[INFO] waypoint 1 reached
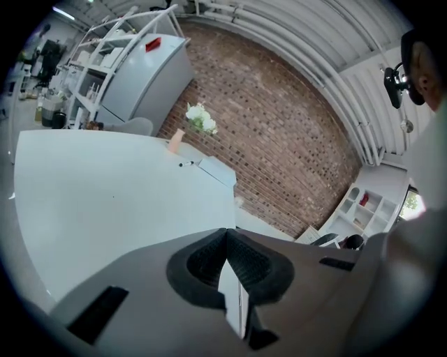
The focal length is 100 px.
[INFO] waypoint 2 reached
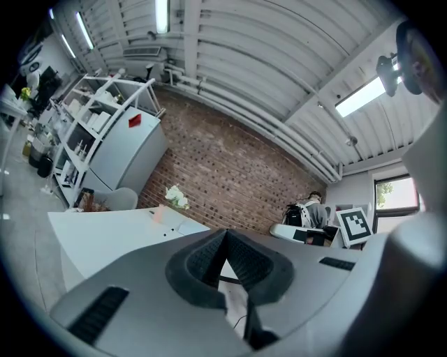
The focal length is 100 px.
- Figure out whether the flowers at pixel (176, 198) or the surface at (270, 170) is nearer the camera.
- The flowers at pixel (176, 198).
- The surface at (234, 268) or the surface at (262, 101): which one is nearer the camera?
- The surface at (234, 268).
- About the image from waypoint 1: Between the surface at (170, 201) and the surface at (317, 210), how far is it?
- 2.346 m.
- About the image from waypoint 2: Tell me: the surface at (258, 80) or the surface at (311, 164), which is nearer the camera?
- The surface at (258, 80).
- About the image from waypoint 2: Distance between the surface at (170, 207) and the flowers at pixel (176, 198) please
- 0.873 m.
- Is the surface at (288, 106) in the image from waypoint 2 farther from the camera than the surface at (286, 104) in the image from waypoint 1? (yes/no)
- Yes.
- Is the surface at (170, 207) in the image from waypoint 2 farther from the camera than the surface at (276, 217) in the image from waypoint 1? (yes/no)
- No.
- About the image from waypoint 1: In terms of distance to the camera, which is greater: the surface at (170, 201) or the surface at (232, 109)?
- The surface at (232, 109).
